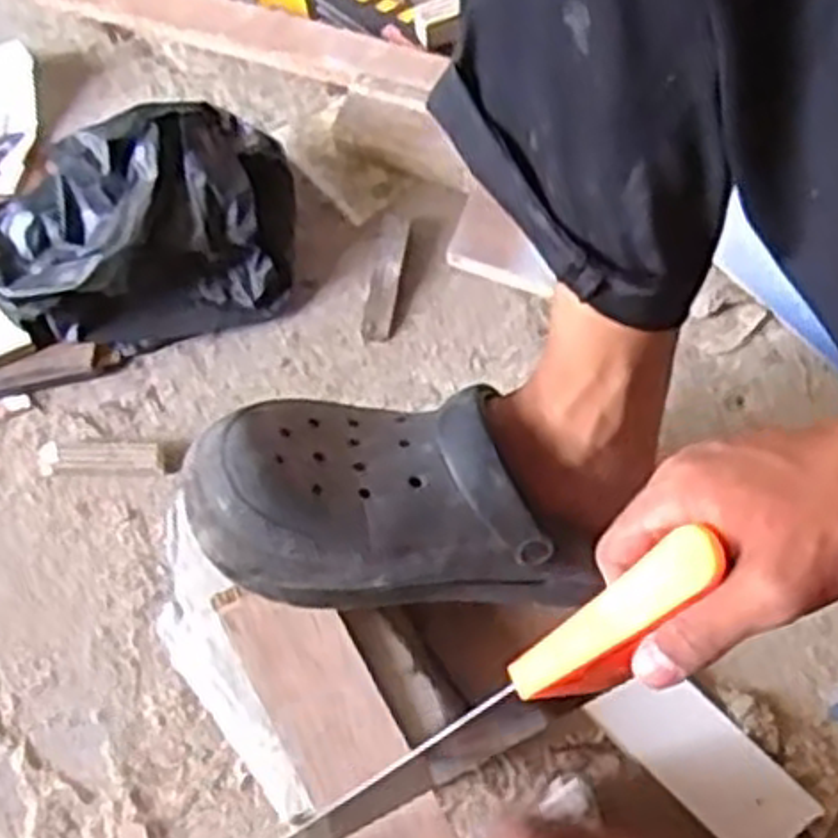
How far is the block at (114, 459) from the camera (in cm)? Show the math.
Edge pixels: (36, 458), (170, 460)
Physical span ≈ 8.5 cm
Span in pixels = √((170 − 36)² + (460 − 458)²) = 134 px
Focal length ≈ 1120 px
Depth = focal length × physical span ÷ span in pixels = 1120 × 8.5 ÷ 134 = 71.0 cm
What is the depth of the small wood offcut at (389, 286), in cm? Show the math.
Edge pixels: (400, 212), (374, 344)
Physical span ≈ 9.2 cm
Span in pixels = √((400 − 374)² + (344 − 212)²) = 135 px
Depth = focal length × physical span ÷ span in pixels = 1120 × 9.2 ÷ 135 = 76.3 cm
